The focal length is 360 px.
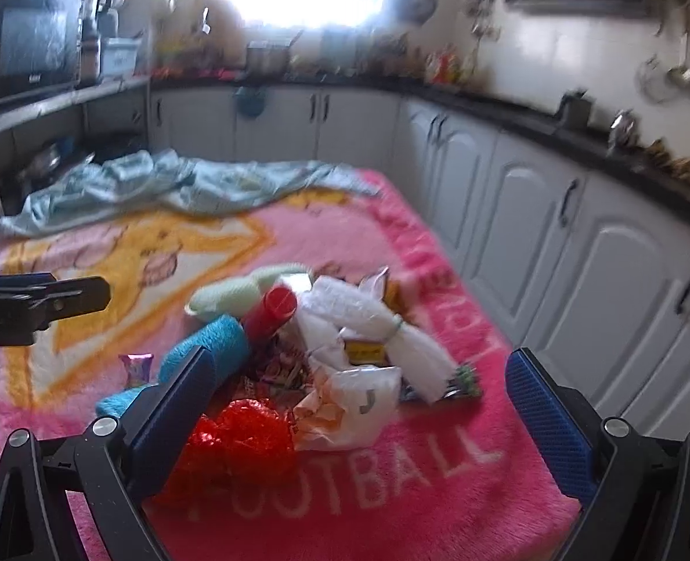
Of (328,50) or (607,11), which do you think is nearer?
(607,11)

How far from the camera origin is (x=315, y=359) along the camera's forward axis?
0.268 meters

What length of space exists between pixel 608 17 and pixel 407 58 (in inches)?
52.90

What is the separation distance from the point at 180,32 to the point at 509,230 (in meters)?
2.028

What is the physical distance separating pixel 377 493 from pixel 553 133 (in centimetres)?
91.8

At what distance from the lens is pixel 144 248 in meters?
0.457

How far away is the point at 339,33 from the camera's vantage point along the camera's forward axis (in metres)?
1.826

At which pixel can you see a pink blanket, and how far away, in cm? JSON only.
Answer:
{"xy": [307, 522], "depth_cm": 20.2}

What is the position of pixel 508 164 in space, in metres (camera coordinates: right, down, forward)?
(0.503, -0.351, 0.973)

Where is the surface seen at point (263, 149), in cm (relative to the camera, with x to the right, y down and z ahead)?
(-40.4, -63.4, 163.2)

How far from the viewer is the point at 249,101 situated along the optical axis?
146.1cm

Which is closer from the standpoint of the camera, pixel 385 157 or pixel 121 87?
pixel 121 87

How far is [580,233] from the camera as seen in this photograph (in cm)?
73.1

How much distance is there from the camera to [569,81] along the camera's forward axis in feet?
3.844

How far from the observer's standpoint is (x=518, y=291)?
996 millimetres

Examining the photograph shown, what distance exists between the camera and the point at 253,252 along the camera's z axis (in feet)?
1.572

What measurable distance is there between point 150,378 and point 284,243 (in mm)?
282

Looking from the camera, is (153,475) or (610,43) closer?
(153,475)
